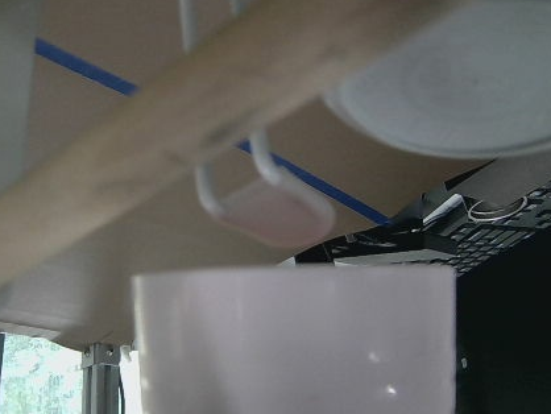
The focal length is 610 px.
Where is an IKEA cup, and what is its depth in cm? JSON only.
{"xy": [297, 384], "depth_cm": 9.4}
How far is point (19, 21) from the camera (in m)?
0.148
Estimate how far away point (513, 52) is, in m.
0.091
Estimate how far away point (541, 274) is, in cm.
46.3
